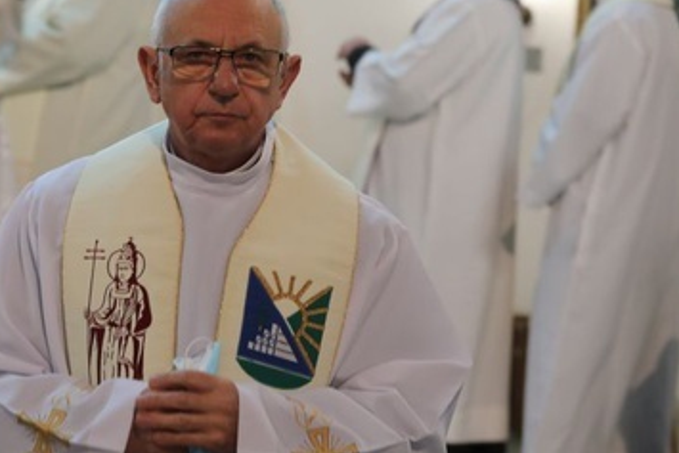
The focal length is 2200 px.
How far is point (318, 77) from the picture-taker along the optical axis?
39.5 ft

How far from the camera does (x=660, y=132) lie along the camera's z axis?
8467 millimetres

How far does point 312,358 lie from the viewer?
3.86 metres

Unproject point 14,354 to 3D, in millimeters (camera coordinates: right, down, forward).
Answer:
(-563, 222, 3808)

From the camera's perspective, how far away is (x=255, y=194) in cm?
398

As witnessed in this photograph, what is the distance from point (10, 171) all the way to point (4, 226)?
4.37 m

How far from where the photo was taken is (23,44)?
924cm

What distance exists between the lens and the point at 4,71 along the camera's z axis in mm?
9330

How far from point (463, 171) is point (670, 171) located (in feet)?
2.61

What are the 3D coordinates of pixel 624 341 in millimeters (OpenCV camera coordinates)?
(1090, 438, 8486)

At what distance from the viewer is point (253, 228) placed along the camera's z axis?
3.94 meters

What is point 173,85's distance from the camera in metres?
3.77

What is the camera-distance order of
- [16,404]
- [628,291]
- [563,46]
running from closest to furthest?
[16,404] → [628,291] → [563,46]

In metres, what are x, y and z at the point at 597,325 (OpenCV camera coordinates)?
(0.98, 0.38, 8.39)

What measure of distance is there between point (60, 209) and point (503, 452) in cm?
512

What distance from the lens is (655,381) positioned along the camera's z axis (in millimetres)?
8653

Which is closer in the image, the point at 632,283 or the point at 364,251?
the point at 364,251

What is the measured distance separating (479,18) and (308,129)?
3612mm

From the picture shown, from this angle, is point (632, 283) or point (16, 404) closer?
point (16, 404)

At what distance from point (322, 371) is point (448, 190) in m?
4.80

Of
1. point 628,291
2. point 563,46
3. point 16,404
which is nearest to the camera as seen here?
point 16,404

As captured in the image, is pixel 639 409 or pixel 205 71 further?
pixel 639 409

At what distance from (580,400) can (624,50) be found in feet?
4.36
